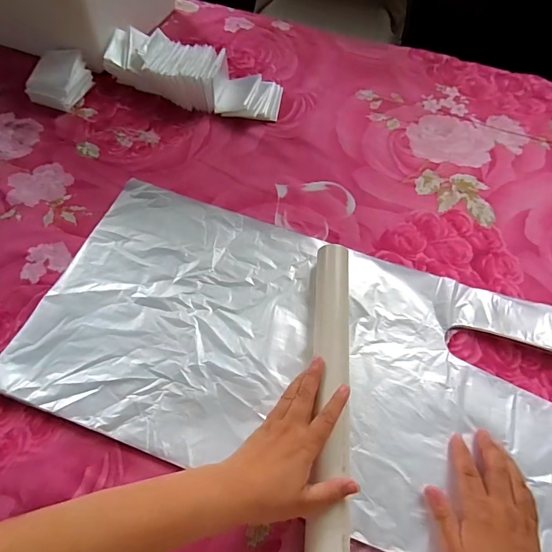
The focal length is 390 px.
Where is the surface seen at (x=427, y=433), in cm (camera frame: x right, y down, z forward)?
(15.9, 16.6, 41.0)

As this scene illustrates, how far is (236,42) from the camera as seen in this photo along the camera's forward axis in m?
0.742

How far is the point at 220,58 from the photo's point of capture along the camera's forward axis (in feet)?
2.043

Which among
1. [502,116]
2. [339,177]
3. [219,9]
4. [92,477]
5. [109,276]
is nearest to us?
[92,477]

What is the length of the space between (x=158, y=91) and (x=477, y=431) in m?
0.660

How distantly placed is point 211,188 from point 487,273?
0.396 m

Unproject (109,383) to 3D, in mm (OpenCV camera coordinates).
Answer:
(-178, 115, 417)

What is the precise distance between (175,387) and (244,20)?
733 millimetres

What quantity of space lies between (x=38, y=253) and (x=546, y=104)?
85.5 centimetres

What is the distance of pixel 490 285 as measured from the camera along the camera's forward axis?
508 mm

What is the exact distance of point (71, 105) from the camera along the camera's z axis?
0.610 metres

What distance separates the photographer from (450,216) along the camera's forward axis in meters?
0.562

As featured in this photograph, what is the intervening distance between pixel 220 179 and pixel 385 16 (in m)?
1.012

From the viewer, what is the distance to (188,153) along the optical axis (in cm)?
59.8

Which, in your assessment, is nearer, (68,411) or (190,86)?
(68,411)

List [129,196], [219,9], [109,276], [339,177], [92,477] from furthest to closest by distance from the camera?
[219,9]
[339,177]
[129,196]
[109,276]
[92,477]

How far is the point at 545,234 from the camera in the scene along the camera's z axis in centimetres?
55.0

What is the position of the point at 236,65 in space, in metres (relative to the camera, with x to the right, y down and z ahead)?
(-0.072, -0.385, 0.714)

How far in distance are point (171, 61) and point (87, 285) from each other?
0.381 meters

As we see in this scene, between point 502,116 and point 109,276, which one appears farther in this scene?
point 502,116

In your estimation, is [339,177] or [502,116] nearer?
[339,177]

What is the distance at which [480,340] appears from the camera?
0.471m

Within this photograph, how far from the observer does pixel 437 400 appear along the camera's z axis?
42.6cm
